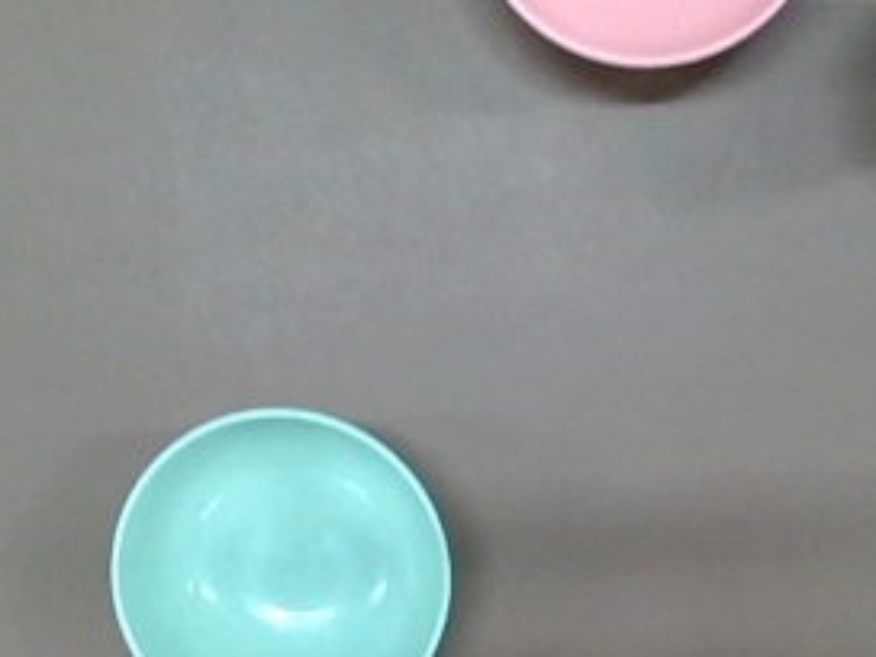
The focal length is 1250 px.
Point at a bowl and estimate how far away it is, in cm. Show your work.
Location: (278, 561)
Edge pixels: (111, 576), (449, 576)
Size in pixels = 449 − 111 = 338 px
Physical size ≈ 13.7 cm
Depth = focal length × physical size / size in pixels = 1250 × 13.7 / 338 = 50.7 cm
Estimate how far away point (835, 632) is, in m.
0.544
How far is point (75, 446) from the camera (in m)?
0.546
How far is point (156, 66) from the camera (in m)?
0.521
